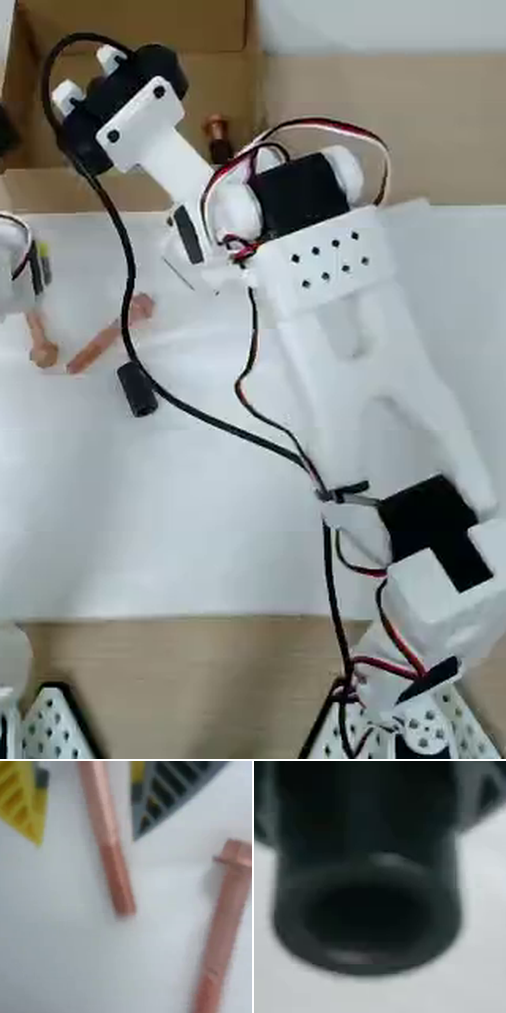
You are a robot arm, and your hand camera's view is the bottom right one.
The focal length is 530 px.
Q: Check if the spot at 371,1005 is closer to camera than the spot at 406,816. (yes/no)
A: No
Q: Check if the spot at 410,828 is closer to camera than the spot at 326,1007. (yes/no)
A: Yes
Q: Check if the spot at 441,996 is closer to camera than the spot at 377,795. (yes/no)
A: No
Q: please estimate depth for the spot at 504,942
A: 261 millimetres
